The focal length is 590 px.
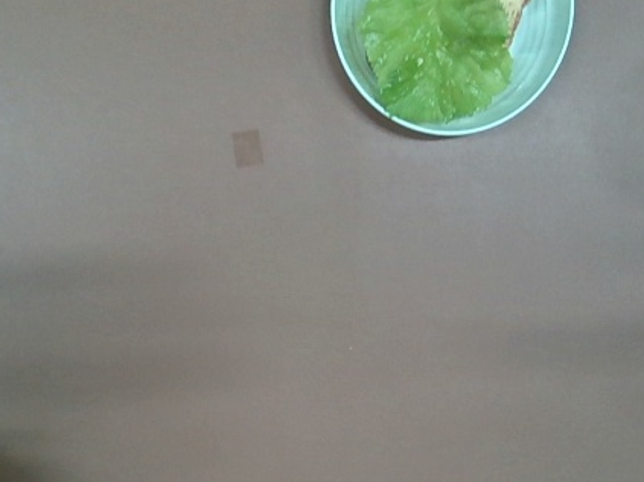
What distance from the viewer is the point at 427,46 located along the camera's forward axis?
1.595 ft

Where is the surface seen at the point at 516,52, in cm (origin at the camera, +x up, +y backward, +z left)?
(15.7, -51.5, -16.3)

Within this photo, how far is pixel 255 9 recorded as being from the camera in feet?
1.662

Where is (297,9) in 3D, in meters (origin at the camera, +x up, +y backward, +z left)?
(0.194, -0.510, 0.021)

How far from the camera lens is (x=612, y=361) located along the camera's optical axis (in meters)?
0.560

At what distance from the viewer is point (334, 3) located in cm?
48.8

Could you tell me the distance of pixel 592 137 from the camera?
54.0 centimetres

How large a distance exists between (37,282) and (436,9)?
0.406 metres

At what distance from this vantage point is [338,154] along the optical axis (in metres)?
0.523

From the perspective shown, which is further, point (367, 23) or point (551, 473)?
point (551, 473)

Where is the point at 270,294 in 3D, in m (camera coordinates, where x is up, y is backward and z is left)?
(-0.048, -0.528, 0.047)

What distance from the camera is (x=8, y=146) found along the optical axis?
1.629 ft

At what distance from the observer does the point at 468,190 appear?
535 millimetres

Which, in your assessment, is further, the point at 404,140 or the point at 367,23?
the point at 404,140

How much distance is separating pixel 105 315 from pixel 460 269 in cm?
32.2

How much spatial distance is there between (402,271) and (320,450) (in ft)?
0.609

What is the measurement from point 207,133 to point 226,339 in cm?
18.4

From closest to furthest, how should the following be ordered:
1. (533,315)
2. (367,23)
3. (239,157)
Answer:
(367,23) < (239,157) < (533,315)

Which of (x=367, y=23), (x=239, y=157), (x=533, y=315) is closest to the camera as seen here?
(x=367, y=23)

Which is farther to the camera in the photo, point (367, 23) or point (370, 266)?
point (370, 266)

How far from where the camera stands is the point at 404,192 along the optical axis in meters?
0.530

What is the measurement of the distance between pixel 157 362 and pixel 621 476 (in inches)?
18.07
